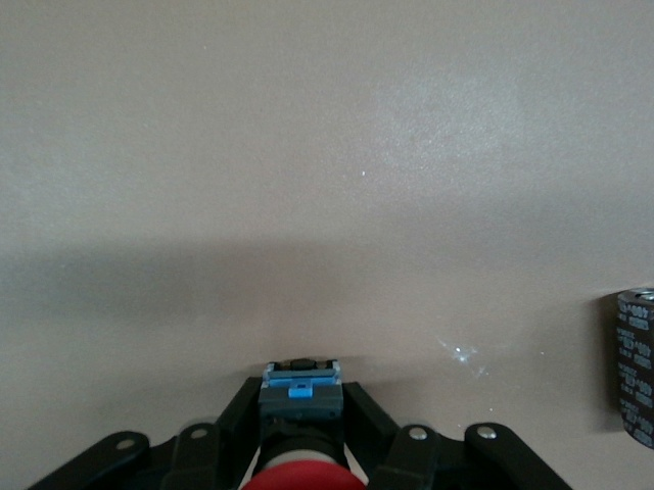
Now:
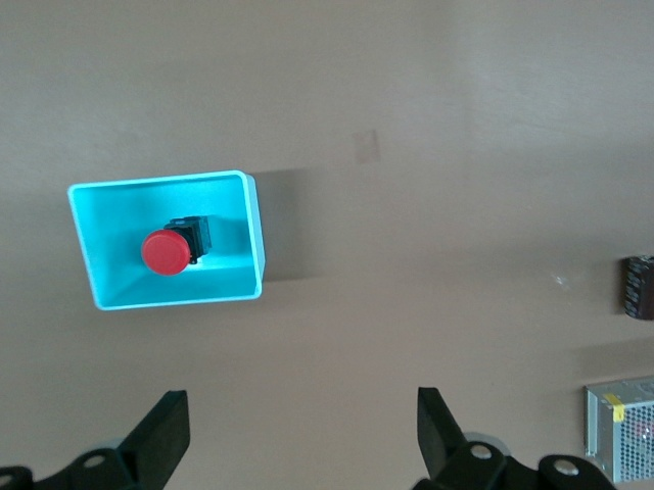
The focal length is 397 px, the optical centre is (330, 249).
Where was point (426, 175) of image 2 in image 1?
[95, 95]
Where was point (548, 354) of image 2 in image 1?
out of view
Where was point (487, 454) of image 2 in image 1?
on the gripper
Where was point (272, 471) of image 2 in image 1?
out of view
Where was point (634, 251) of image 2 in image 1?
[624, 281]
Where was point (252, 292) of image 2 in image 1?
out of view
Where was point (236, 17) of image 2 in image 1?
out of view
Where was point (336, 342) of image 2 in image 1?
out of view
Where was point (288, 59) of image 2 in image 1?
out of view
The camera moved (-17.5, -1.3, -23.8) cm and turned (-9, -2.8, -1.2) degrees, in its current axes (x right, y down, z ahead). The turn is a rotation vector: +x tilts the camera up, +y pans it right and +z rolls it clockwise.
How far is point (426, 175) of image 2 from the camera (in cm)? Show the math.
Match in image 1: (95, 95)
Lens distortion: small
With the camera's turn undone = (95, 95) rotated by (9, 2.8, 1.2) degrees = (108, 19)
Shift in x = 108 - 426 = -318 px
Pixels from centre = 108 - 330 = -222 px
Depth = (focal length × move right - pixels from centre × move ahead) / shift = (397 × (-17.5) - (-222) × (-23.8)) / (-318) = (-6947.5 - 5283.6) / (-318) = -12231.1 / (-318) = 38.5 cm
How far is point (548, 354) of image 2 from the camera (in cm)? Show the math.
Match in image 1: out of view, so can't triangulate
Depth by eye ≈ 43.3 cm
